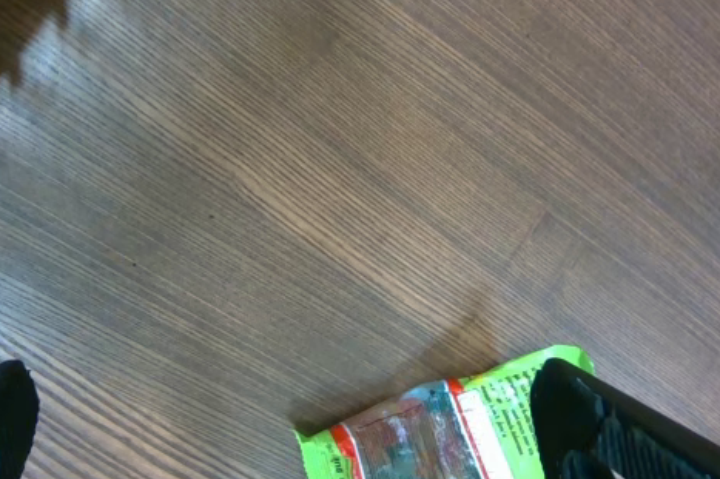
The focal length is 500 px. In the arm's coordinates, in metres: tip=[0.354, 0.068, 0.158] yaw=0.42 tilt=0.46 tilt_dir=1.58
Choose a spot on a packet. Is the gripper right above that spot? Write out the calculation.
Packet: pixel (447, 435)
Where the gripper would land: (220, 263)
Error right in the picture ≈ 0.120 m
Error up in the picture ≈ -0.092 m
Picture right, in the arm's axes = (cos(yaw), sin(yaw)) = (cos(0.42), sin(0.42)) = (0.913, 0.408)
Picture up, in the arm's axes = (-sin(yaw), cos(yaw)) = (-0.408, 0.913)
Move = error right × picture right + error up × picture up = 0.120 × (0.913, 0.408) + (-0.092) × (-0.408, 0.913) = (0.147, -0.035) m
New position = tip + move = (0.354, 0.068) + (0.147, -0.035) = (0.501, 0.033) m
Length of the move = √(0.147² + (-0.035)²) = 0.151 m
Lined up (within 0.02 m)? 0.151 ≥ 0.02, so no
